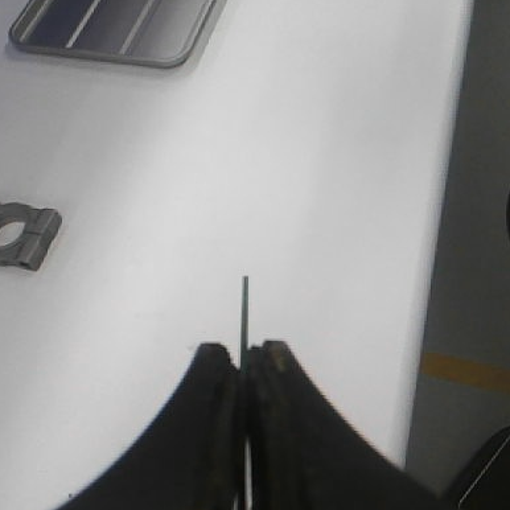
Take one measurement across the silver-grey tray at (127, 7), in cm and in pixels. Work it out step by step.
Physical span ≈ 14.4 cm
Opposite edges: (24, 9), (210, 9)
Span in pixels = 210 - 24 = 186 px
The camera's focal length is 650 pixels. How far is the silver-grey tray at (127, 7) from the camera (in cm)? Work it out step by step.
Depth = focal length × physical span / span in pixels = 650 × 14.4 / 186 = 50.3 cm
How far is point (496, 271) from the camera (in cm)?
110.5
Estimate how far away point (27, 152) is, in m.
0.43
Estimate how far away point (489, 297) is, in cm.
108.2
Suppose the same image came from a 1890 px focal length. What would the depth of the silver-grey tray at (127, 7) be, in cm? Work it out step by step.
Depth = focal length × physical span / span in pixels = 1890 × 14.4 / 186 = 146.3 cm
